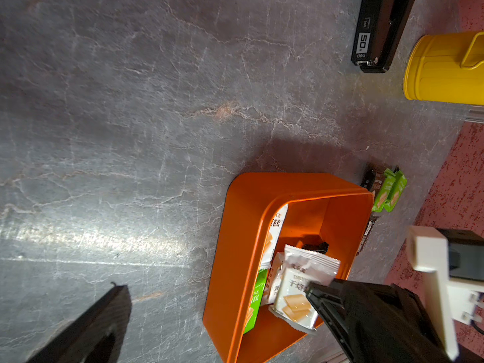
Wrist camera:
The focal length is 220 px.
Operator: which one's farther from the fingertips, the orange storage box at [337, 205] or the green packet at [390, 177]?
a) the orange storage box
b) the green packet
Robot: b
Operator: Horizontally in the image, which side of the yellow pen bucket at [461, 66] is the gripper on?
a) right
b) left
Robot: b
Operator: Relative to the photo, should the green packet be pushed down or up so it arrives at the yellow pen bucket at [461, 66]?
a) up
b) down
Robot: a
